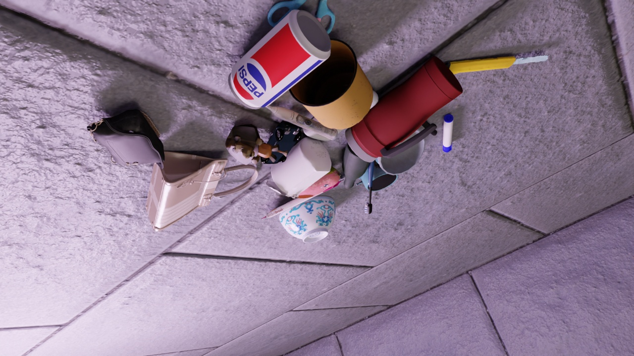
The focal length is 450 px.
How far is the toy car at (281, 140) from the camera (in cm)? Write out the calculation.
Edges: (295, 125), (263, 163)
Real size ~ 8.6 cm
Size in pixels = sqrt((295 - 263)**2 + (163 - 125)**2) = 50 px
Depth = focal length * real size / size in pixels = 450 * 8.6 / 50 = 77.4 cm
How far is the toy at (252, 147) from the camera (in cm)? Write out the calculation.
Edges: (233, 127), (275, 161)
Real size ~ 9.0 cm
Size in pixels = sqrt((275 - 233)**2 + (161 - 127)**2) = 54 px
Depth = focal length * real size / size in pixels = 450 * 9.0 / 54 = 75.0 cm
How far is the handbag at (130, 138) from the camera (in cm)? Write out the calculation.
Edges: (87, 129), (157, 129)
Real size ~ 10.0 cm
Size in pixels = 157 - 87 = 70 px
Depth = focal length * real size / size in pixels = 450 * 10.0 / 70 = 64.3 cm
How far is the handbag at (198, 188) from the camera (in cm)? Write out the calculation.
Edges: (149, 220), (256, 168)
Real size ~ 22.0 cm
Size in pixels = sqrt((256 - 149)**2 + (220 - 168)**2) = 119 px
Depth = focal length * real size / size in pixels = 450 * 22.0 / 119 = 83.2 cm
